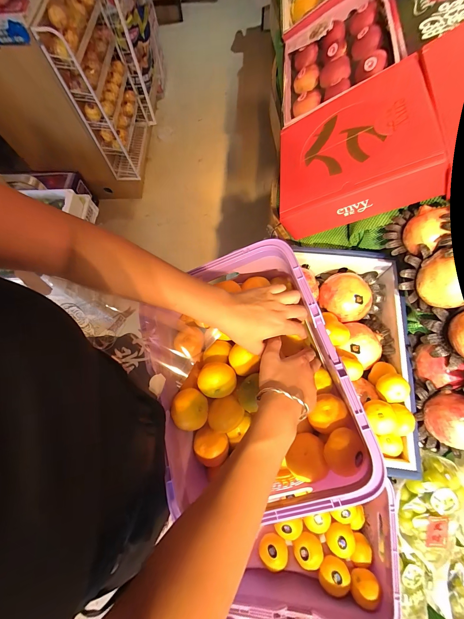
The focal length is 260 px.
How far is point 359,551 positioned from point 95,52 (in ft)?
6.267

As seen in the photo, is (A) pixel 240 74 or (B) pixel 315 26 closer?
(B) pixel 315 26

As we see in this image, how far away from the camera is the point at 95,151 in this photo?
1362mm

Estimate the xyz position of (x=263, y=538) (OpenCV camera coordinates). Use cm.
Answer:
(7.0, 49.9, 57.0)

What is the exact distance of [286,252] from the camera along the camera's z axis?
386mm

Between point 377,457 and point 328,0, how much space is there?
120.0 cm

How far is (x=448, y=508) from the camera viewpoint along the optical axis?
0.487 m

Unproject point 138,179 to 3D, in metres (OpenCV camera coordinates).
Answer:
(-0.545, -0.762, 1.531)

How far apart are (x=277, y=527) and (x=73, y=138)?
5.742 ft

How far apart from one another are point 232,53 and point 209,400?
263.4 cm

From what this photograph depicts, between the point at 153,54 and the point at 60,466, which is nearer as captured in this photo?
the point at 60,466

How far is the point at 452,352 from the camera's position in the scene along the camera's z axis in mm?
495

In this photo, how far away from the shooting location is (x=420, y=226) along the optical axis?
0.520m

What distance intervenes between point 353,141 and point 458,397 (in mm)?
570

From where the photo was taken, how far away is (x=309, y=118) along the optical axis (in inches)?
27.02

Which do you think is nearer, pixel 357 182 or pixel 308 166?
pixel 357 182

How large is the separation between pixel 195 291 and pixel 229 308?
5.2 cm

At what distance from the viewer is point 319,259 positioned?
65.3 cm

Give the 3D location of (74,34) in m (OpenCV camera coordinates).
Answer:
(-0.605, -1.057, 1.006)

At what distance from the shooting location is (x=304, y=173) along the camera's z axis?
639 millimetres

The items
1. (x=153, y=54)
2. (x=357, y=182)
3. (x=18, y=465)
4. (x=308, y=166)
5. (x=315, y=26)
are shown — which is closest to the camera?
(x=18, y=465)

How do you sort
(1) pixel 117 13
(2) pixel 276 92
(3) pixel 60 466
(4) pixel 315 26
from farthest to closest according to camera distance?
(1) pixel 117 13
(2) pixel 276 92
(4) pixel 315 26
(3) pixel 60 466

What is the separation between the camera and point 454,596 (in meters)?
0.554
